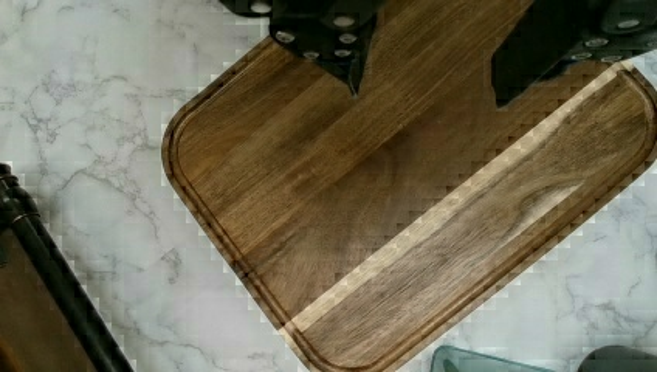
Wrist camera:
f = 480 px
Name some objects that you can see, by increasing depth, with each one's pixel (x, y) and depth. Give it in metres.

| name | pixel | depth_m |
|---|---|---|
| black cylindrical object | [19, 213] | 0.392 |
| wooden cutting board | [36, 335] | 0.400 |
| wooden cutting board | [364, 228] | 0.433 |

